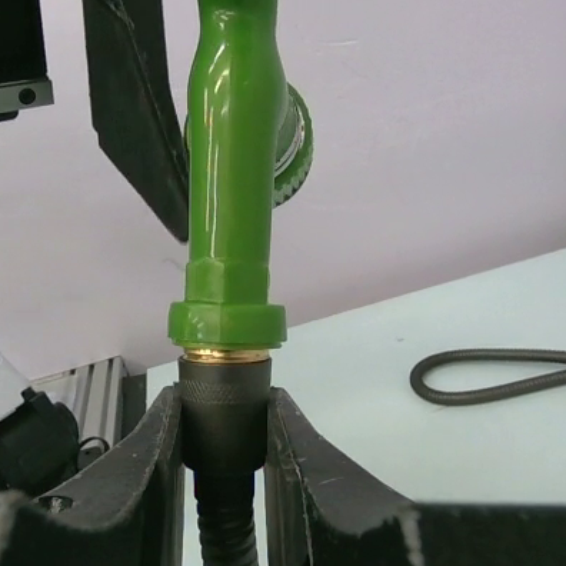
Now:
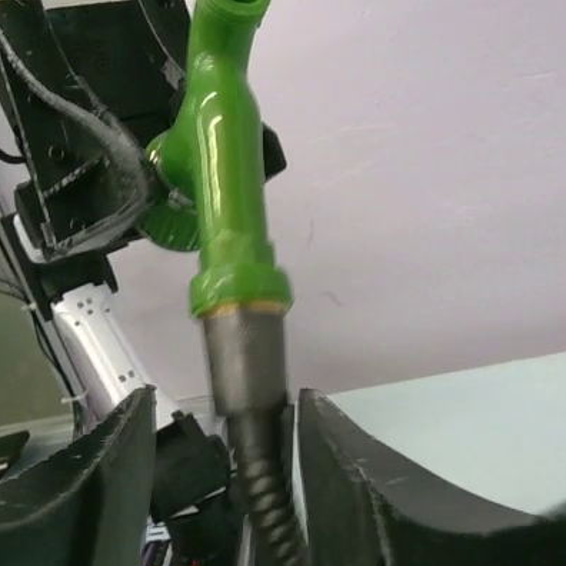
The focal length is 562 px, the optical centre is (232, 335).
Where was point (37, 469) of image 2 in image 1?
on the gripper
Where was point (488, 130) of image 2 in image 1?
[306, 94]
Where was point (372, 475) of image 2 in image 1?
on the gripper
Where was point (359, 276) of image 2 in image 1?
hidden
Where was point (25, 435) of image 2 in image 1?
out of view
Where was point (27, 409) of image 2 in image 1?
out of view
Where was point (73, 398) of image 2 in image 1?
out of view
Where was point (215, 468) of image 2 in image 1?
[59, 437]
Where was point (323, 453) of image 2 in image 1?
on the gripper
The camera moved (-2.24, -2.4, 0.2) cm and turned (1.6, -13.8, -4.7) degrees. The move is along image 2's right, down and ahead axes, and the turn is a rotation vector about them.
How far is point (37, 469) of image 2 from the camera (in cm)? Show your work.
Same point in image 1: it moves with the camera, so can't triangulate
Estimated depth ≈ 9.1 cm
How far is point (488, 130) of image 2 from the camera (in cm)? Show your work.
Same point in image 1: (306, 94)
Lens distortion: small
Corrected for the turn = (306, 94) rotated by (-1.6, 13.8, 4.7) degrees = (470, 110)
Shift in y = 110 - 130 = -20 px
Pixels from centre = 110 - 335 = -225 px
Depth = (focal length * move down - pixels from centre * move ahead) / shift = (562 * (-2.4) - (-225) * 0.2) / (-20) = (-1348.8 - (-45)) / (-20) = -1303.8 / (-20) = 65.2 cm
